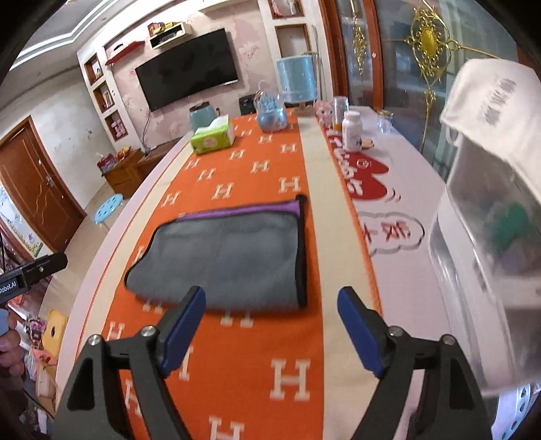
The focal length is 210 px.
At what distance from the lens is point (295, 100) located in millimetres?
641

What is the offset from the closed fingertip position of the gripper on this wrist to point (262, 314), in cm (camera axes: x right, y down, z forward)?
(-1.3, 6.7, 11.8)

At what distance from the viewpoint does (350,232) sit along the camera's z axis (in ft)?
1.009

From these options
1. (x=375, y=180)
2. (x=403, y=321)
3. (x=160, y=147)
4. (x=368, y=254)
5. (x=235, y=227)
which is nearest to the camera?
(x=403, y=321)

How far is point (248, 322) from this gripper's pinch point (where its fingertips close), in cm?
14.0

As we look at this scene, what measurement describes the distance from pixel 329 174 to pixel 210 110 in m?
0.571

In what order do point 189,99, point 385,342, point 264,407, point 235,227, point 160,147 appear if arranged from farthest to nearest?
point 160,147, point 189,99, point 235,227, point 264,407, point 385,342

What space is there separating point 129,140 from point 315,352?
2936mm

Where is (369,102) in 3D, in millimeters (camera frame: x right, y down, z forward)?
(522, -702, 858)

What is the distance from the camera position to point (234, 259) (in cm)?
29.9

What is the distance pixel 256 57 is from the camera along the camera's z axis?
1.464m

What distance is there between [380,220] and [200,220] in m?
0.327

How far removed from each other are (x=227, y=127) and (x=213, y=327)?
1.880ft

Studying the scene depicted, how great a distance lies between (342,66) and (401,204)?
1359 mm

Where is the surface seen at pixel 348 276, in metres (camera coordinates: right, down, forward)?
(0.102, 0.058, 0.260)

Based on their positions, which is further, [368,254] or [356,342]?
[368,254]

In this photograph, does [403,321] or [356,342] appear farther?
[403,321]

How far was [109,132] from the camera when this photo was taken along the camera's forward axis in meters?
1.861

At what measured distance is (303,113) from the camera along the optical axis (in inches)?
28.22

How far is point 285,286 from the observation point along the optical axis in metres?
0.237

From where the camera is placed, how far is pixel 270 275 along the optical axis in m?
0.260

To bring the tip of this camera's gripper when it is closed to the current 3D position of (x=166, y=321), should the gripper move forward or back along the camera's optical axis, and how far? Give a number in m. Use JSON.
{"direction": "back", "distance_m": 0.053}

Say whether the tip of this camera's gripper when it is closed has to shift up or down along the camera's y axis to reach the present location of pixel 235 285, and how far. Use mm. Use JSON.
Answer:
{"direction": "down", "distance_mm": 31}

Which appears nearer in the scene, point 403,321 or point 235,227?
point 403,321

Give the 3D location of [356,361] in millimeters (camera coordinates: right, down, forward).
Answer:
(94, 144, 185)

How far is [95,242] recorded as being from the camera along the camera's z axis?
5.878 feet

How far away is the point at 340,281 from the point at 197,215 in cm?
29.9
